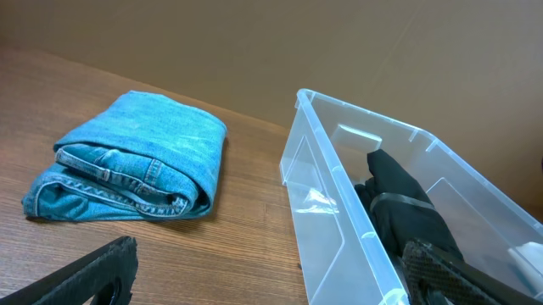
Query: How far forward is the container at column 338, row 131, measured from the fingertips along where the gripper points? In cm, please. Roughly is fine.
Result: Approx. 38 centimetres
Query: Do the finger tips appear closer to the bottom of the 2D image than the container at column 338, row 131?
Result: Yes
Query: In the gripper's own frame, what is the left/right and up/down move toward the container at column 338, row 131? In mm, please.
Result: 112 millimetres to the right, 105 millimetres down
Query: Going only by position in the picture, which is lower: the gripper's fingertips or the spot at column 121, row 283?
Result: The spot at column 121, row 283
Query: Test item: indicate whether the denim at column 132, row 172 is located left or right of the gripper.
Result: Left
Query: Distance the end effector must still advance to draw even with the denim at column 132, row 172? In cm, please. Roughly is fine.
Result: Approx. 17 centimetres
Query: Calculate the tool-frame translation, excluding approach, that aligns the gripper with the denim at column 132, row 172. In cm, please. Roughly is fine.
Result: 14 centimetres to the left, 7 centimetres down
